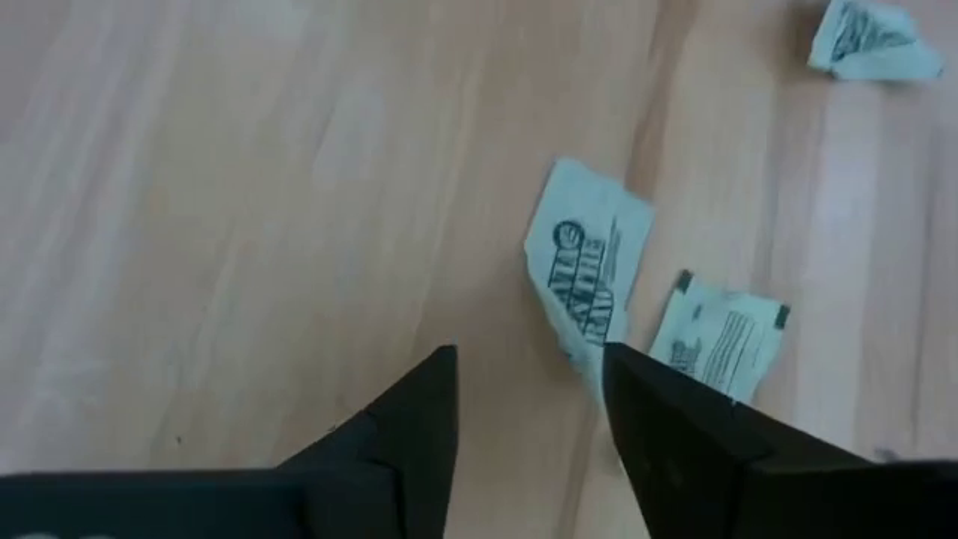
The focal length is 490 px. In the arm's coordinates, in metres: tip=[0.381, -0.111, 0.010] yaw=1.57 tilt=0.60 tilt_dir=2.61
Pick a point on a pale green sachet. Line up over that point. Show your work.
Pale green sachet: at (716, 343)
Going straight down, the gripper lands at: (510, 358)
Offset right in the picture ~ 0.058 m
Offset up in the picture ~ 0.003 m
Picture right, in the arm's axes = (cos(yaw), sin(yaw)) = (cos(1.57), sin(1.57)) = (0.001, 1.000)
Picture up, in the arm's axes = (-sin(yaw), cos(yaw)) = (-1.000, 0.001)
Move = offset right * picture right + offset up * picture up = 0.058 * (0.001, 1.000) + 0.003 * (-1.000, 0.001) = (-0.003, 0.058) m
Target = tip + move = (0.381, -0.111) + (-0.003, 0.058) = (0.378, -0.053) m
Length of the move = sqrt((-0.003)**2 + 0.058**2) = 0.058 m
Already lined up (within 0.02 m)? 0.058 >= 0.02, so no
